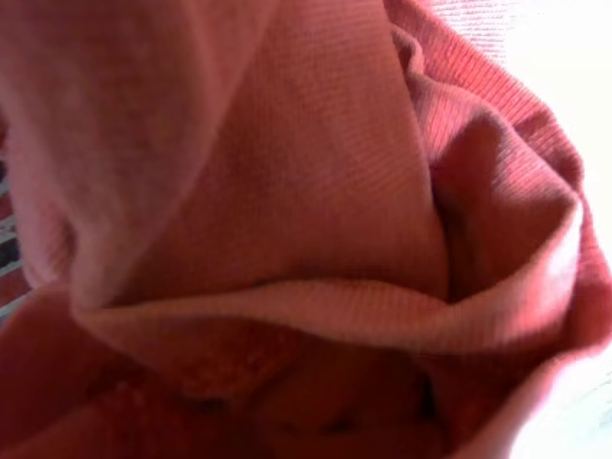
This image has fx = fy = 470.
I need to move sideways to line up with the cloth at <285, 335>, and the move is 0.9 centimeters left.
